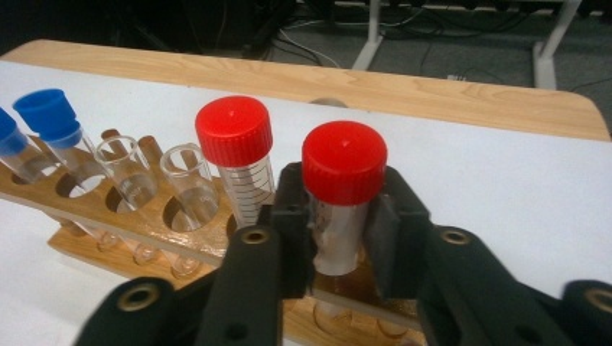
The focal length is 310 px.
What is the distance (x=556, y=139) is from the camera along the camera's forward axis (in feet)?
0.81

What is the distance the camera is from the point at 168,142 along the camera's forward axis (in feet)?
0.95

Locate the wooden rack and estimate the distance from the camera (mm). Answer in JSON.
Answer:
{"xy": [108, 228], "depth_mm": 129}

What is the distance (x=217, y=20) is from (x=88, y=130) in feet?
4.17

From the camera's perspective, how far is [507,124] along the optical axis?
286 mm

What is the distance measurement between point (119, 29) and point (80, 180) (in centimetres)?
152.5

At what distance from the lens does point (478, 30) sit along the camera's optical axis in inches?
62.49

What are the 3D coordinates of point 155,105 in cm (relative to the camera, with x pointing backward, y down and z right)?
(-32.9, -7.1, -15.8)

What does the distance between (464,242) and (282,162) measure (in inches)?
7.83

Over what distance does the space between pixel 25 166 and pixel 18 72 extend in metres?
0.39

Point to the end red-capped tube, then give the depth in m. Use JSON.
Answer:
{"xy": [344, 169], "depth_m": 0.072}

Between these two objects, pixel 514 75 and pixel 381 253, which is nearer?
pixel 381 253

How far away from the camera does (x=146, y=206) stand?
5.07 inches

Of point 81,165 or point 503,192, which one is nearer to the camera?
point 81,165

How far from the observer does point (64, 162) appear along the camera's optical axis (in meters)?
0.13

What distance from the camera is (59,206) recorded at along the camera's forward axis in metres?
0.14

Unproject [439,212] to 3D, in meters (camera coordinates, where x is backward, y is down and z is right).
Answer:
(-0.213, 0.027, 0.092)

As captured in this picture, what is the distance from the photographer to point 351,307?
95 millimetres

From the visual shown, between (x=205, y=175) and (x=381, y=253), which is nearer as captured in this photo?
(x=381, y=253)
